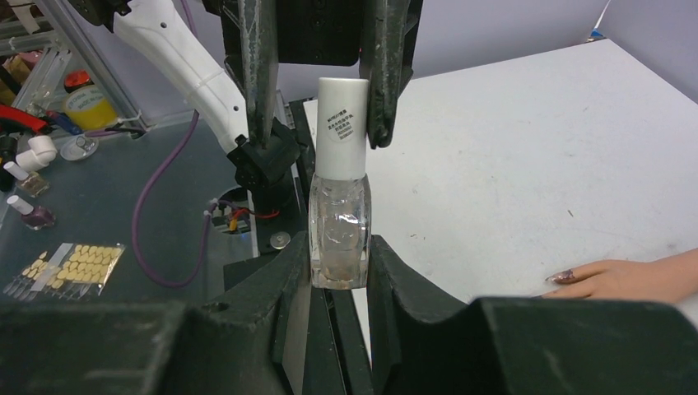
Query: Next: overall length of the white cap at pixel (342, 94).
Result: 1.1 inches or so.
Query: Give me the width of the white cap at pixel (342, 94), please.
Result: It measures about 0.6 inches.
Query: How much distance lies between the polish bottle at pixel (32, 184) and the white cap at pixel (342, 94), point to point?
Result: That's roughly 29.8 inches.
